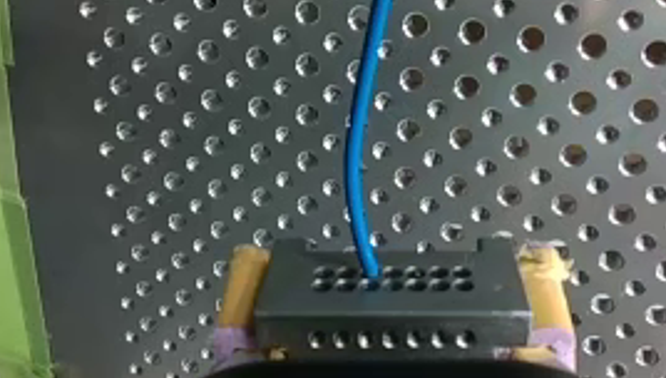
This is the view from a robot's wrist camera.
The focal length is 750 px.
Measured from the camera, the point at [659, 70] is 238 mm away.
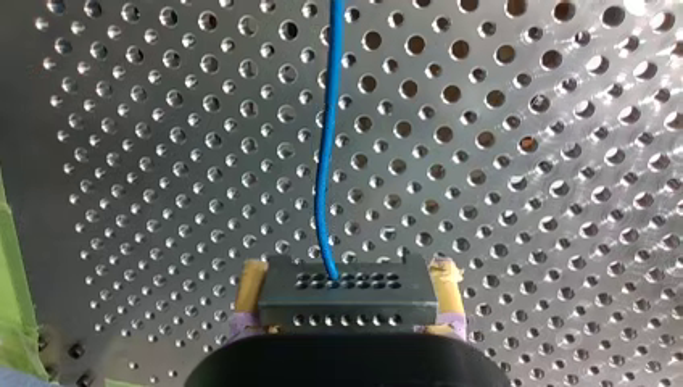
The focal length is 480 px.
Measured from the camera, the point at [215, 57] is 241 mm away.
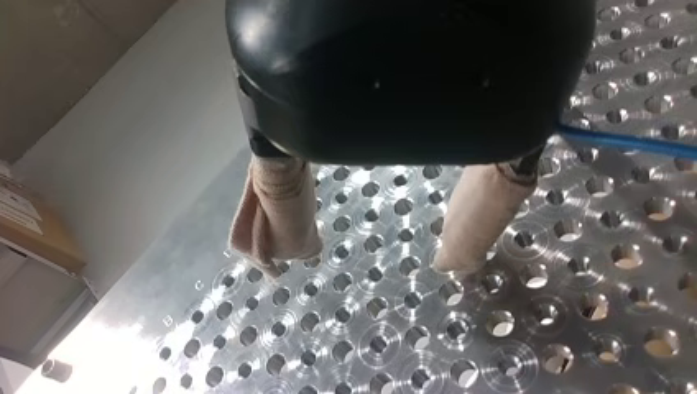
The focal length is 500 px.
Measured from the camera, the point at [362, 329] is 185 mm away.
